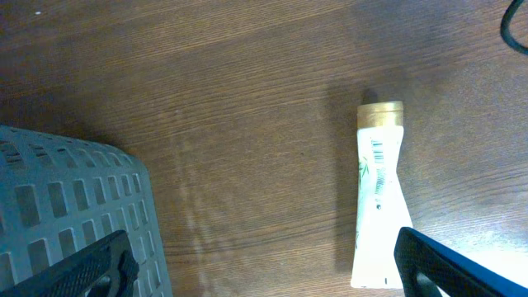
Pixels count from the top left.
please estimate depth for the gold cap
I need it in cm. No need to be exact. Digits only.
29
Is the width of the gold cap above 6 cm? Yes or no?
no
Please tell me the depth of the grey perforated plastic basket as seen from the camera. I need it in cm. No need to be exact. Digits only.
21
